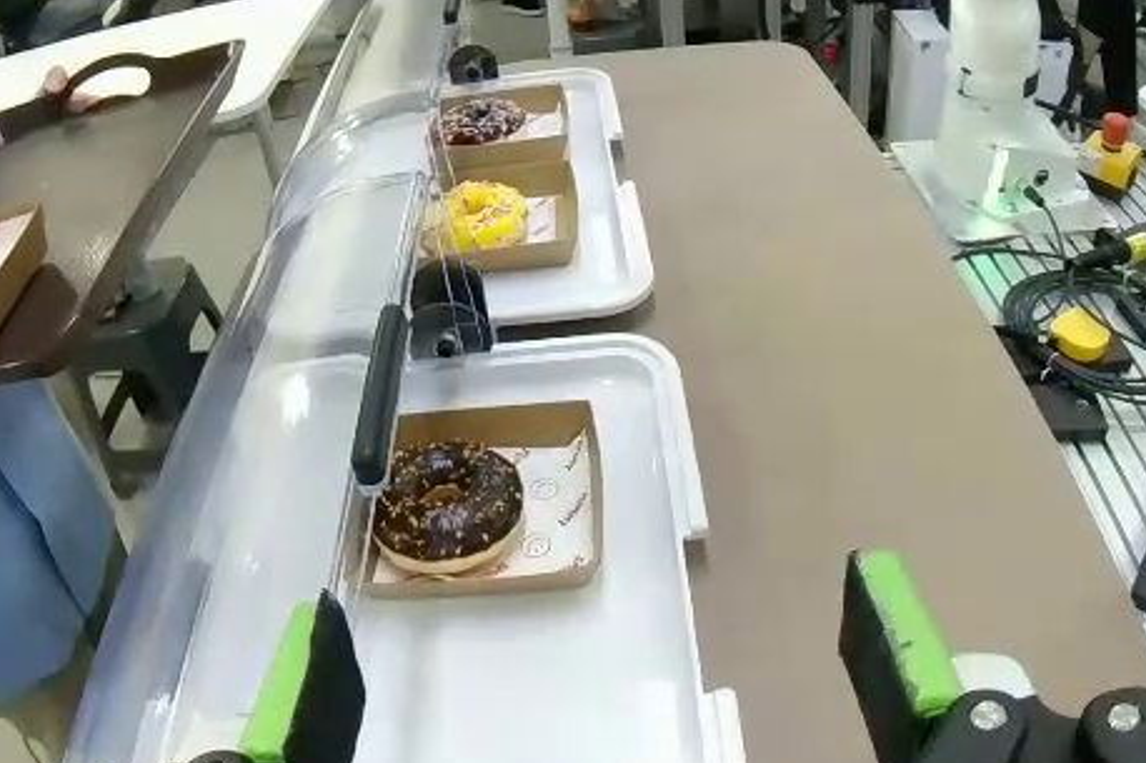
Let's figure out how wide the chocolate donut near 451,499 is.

Approximately 84 mm

